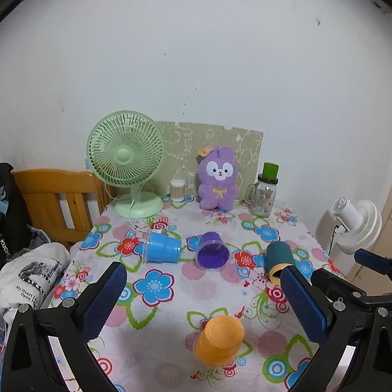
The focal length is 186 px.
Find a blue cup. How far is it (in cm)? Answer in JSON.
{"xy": [162, 247], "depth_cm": 38.0}
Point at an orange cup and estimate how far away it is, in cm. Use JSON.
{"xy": [219, 339], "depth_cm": 19.0}
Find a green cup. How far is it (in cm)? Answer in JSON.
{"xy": [270, 171], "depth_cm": 56.4}
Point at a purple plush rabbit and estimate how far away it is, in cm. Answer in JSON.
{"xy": [217, 179], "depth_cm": 60.6}
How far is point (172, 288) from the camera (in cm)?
34.7
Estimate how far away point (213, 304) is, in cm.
32.1
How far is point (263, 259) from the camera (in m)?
0.443
